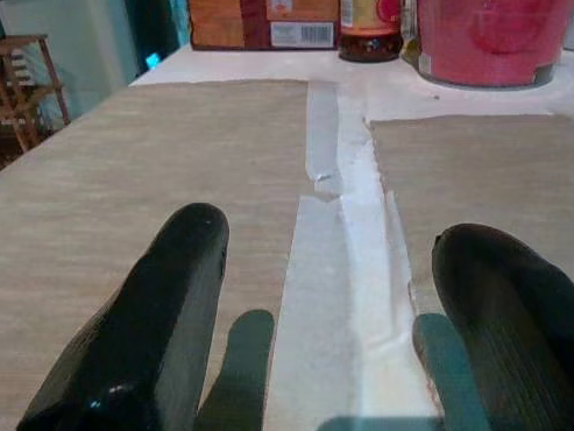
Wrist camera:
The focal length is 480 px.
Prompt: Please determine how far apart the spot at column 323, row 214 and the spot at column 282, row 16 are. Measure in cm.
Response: 33.6 cm

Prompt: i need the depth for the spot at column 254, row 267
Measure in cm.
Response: 17.5 cm

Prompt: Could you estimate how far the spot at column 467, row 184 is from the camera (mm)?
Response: 218 mm

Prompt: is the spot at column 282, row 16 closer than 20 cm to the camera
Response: no

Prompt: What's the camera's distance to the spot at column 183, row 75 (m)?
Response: 0.433 m

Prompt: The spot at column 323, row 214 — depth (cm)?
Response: 20.4 cm

